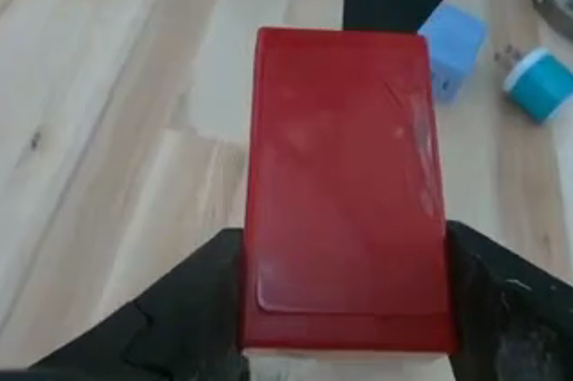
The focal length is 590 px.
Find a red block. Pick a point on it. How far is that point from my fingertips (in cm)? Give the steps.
Where the fingertips would meet: pixel (345, 254), depth ≈ 11.0 cm
Red block: pixel (346, 266), depth ≈ 9.5 cm
Forward = object depth - fingertip depth = 9.5 - 11.0 = -1.5 cm
Right of the fingertips ≈ -0.1 cm
Down from the fingertips ≈ -0.1 cm
Straight-line distance = sqrt(forward^2 + right^2 + down^2) = sqrt((-1.5)^2 + (-0.1)^2 + (-0.1)^2) = 1.5 cm
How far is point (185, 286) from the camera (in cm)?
7.9
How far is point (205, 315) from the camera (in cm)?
7.2
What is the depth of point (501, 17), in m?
0.416
